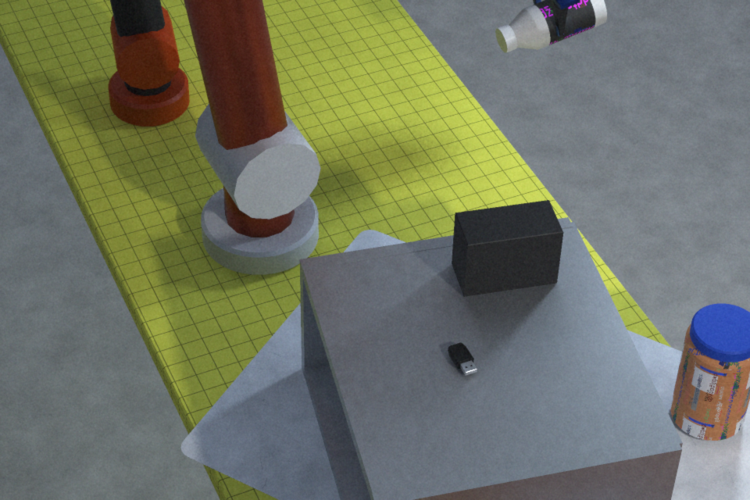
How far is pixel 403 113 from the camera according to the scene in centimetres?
211.4

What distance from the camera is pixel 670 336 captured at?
3095 mm

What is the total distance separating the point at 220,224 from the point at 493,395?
48.2 centimetres

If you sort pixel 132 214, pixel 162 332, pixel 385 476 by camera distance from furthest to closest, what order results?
pixel 132 214
pixel 162 332
pixel 385 476

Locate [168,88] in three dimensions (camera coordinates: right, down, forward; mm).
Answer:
(-258, -201, 2086)

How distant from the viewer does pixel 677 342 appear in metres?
3.08

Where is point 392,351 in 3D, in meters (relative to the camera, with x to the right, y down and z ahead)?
(0.017, 0.096, 1.594)

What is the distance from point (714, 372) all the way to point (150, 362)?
61.41 inches

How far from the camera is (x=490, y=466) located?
1.49m

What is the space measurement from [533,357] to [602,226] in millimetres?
1752

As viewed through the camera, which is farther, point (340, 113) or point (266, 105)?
point (340, 113)

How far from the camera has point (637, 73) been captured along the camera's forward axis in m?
3.68

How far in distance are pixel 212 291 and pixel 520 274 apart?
0.40 meters

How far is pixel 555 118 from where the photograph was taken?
3.56 m

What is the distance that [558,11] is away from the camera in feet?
6.17

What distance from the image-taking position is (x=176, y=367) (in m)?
1.79

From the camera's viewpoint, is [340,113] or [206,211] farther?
[340,113]

